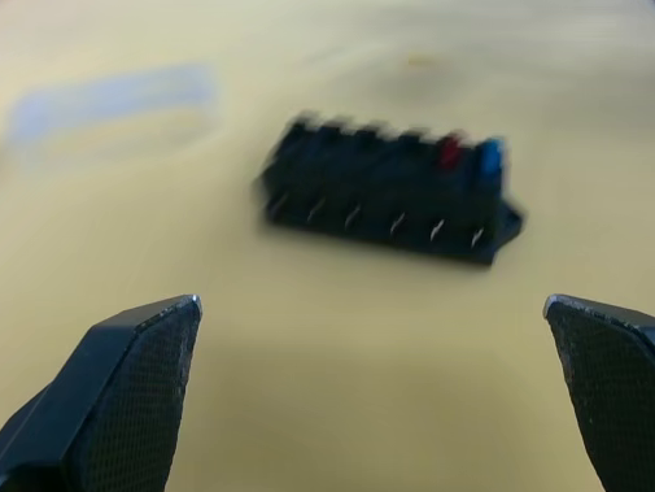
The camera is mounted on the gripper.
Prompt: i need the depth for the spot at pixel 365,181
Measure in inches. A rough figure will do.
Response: 7 inches.

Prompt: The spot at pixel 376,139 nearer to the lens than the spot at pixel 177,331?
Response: Nope.

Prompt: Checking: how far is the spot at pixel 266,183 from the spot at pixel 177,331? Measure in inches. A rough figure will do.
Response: 5 inches.

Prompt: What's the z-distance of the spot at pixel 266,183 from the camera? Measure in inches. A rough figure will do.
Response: 8 inches.

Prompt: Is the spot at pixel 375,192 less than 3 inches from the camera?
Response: Nope.

